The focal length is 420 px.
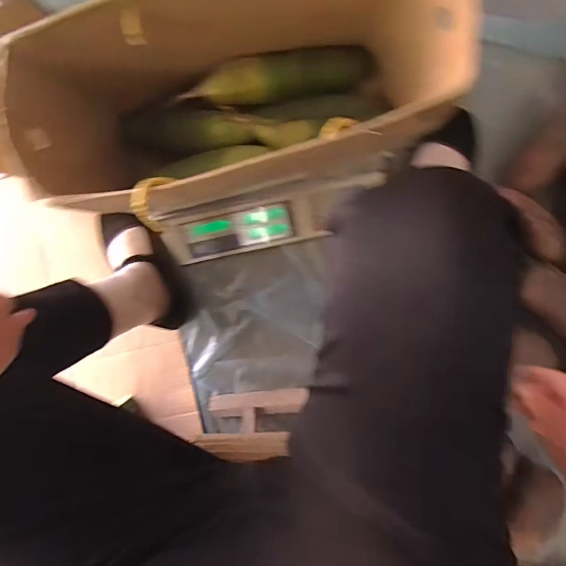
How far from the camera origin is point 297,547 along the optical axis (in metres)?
0.319

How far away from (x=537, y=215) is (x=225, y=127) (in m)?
0.460

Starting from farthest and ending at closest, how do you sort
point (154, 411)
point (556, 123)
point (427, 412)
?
point (154, 411) → point (556, 123) → point (427, 412)

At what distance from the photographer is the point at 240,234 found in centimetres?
65.2

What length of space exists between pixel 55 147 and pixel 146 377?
44.4 cm

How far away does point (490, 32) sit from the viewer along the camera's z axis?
25.64 inches

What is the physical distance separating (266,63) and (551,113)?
41.3cm

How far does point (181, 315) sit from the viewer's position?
662mm

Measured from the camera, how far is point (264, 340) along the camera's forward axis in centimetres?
70.9

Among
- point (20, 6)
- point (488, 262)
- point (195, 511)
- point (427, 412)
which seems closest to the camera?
point (488, 262)

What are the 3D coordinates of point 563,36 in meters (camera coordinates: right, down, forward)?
(0.406, -0.361, 0.619)

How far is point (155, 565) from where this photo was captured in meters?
0.329

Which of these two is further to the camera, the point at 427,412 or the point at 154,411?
the point at 154,411

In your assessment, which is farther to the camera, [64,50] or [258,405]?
[258,405]

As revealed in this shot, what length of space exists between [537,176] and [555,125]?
0.235 ft

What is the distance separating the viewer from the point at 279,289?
0.694 m

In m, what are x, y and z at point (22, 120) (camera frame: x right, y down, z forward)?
(-0.235, -0.146, 0.349)

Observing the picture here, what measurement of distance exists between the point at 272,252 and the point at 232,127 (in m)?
0.236

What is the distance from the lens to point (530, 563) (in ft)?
2.330

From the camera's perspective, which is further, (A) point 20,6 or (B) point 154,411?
(B) point 154,411

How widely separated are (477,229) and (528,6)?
580mm

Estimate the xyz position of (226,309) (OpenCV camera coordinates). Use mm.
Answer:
(-98, 43, 699)

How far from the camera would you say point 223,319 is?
0.704 metres
